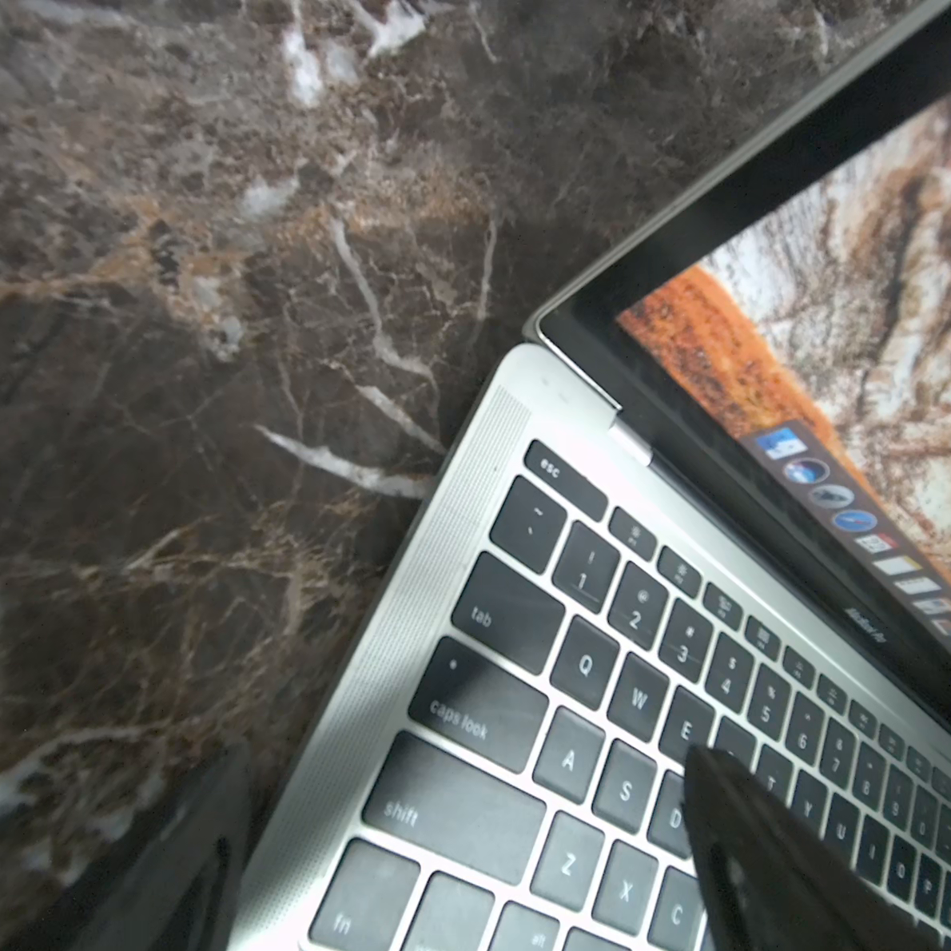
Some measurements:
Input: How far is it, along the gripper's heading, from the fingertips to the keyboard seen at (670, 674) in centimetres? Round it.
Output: 4
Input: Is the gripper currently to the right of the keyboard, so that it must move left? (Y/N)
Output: N
